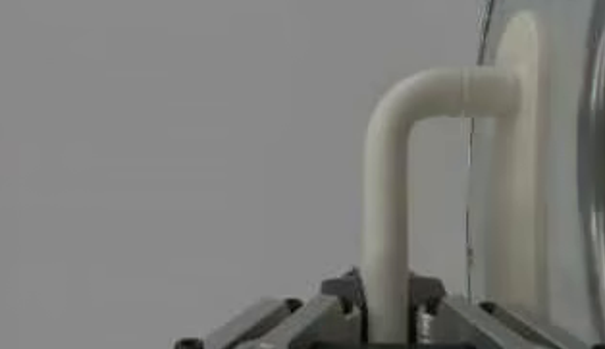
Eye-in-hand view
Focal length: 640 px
| deeper of point 340,33 and point 430,322 | Point 340,33 |
| point 340,33 distance from point 160,10 | 14.6 cm |
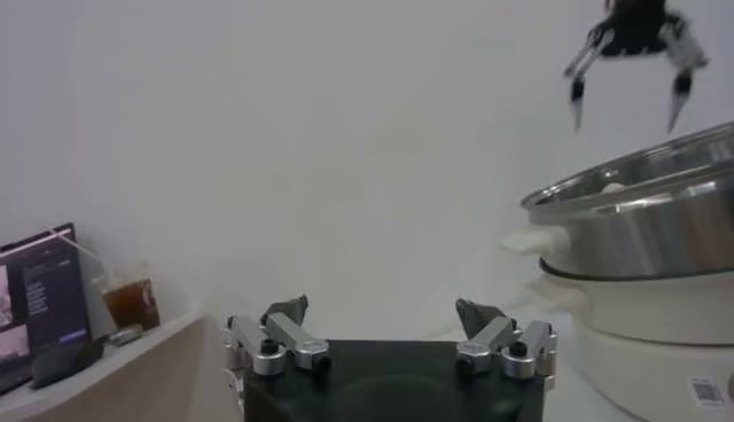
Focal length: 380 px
| deeper of point 16,299 and the steamer at pixel 642,217 | Point 16,299 |
| the steamer at pixel 642,217 distance from point 624,198 | 1.8 cm |
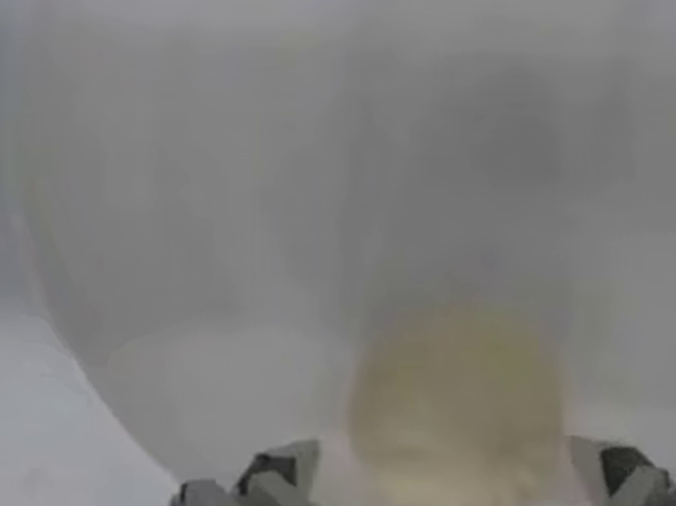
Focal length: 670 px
| the baozi at pixel 455,402 distance from point 206,426 | 9.4 cm |
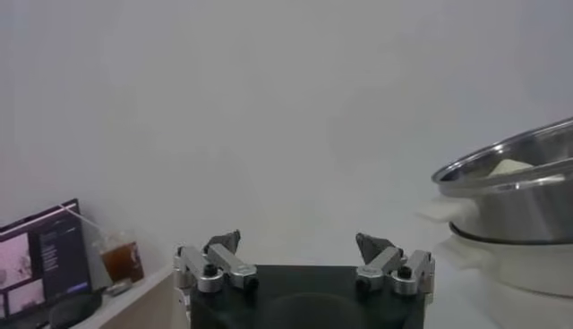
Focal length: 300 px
| the steamer at pixel 519,191 distance from point 235,51 | 63.4 cm |
